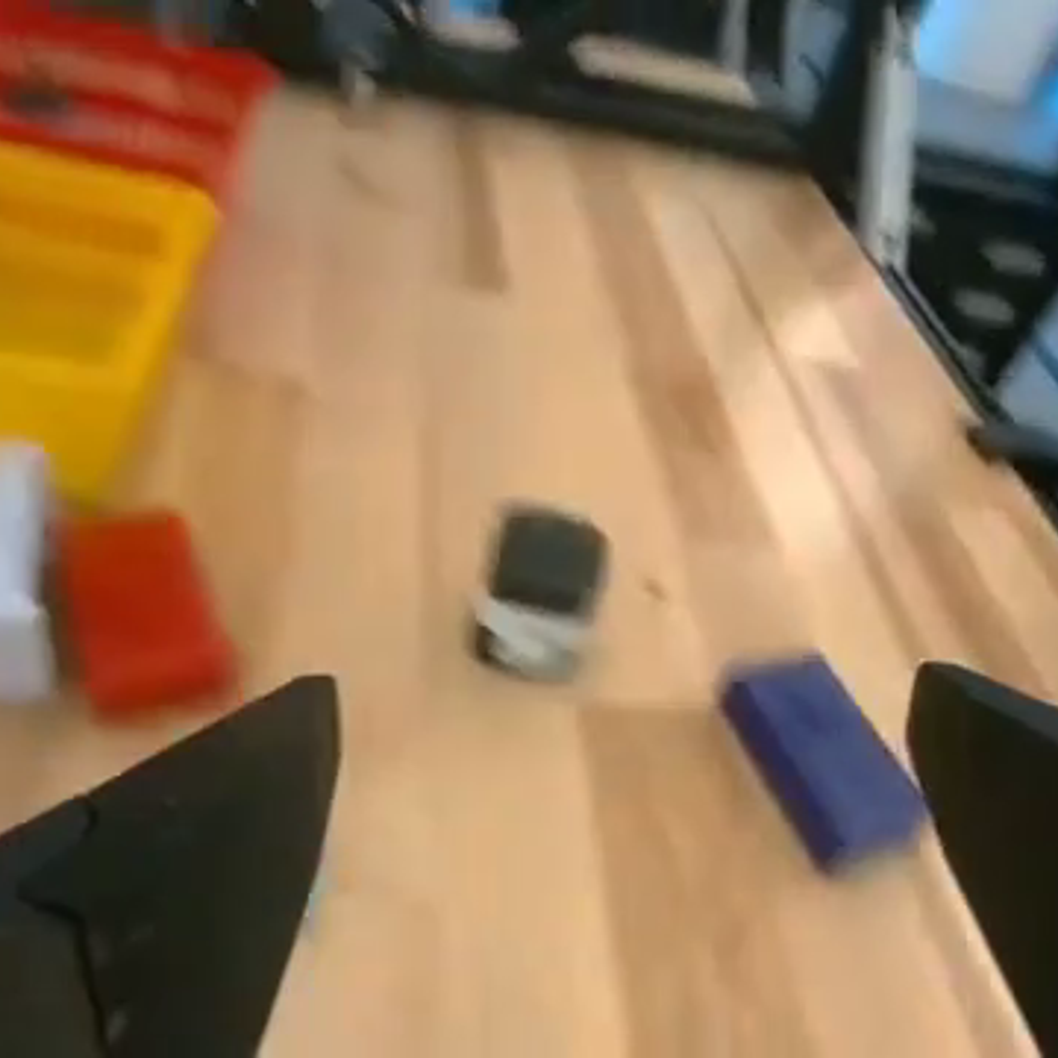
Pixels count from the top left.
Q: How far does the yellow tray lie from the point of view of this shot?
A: 33 centimetres
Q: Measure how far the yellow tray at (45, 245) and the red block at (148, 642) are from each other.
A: 17 centimetres
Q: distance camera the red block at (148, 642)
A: 24 centimetres
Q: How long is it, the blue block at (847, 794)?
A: 6 centimetres
